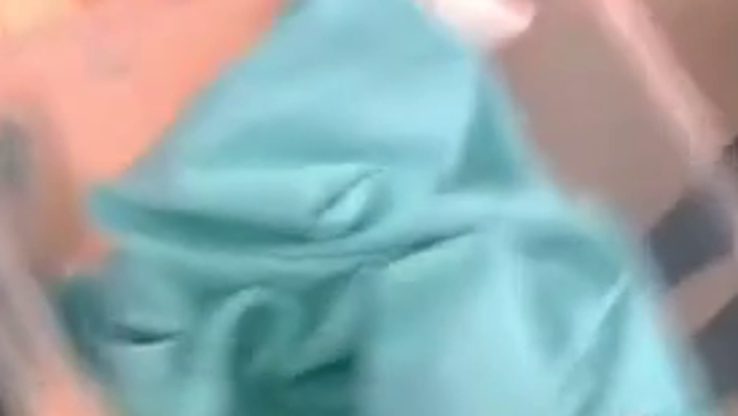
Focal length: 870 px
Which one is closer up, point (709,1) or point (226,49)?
Point (226,49).
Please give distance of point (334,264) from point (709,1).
Roughly 1.916 m.
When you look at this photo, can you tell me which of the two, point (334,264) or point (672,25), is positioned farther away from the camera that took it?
Point (672,25).
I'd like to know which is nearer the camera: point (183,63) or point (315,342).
Point (315,342).
